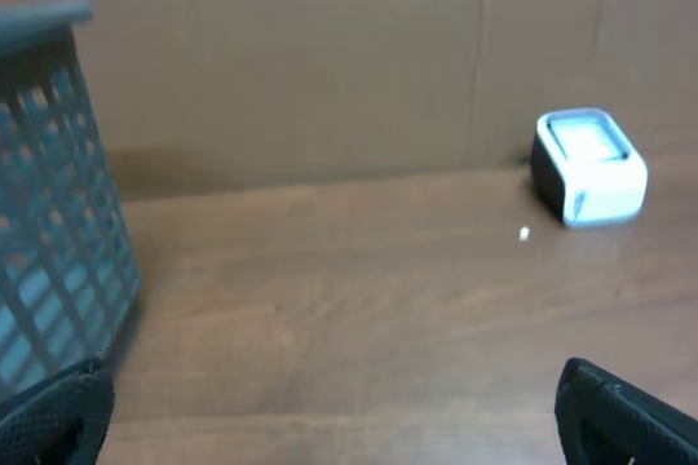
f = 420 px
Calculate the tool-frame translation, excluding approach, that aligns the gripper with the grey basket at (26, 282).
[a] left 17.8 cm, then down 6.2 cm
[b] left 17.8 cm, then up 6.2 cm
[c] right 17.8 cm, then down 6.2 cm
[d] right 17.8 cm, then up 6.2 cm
a
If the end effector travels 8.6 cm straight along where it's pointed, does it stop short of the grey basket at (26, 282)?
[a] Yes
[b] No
a
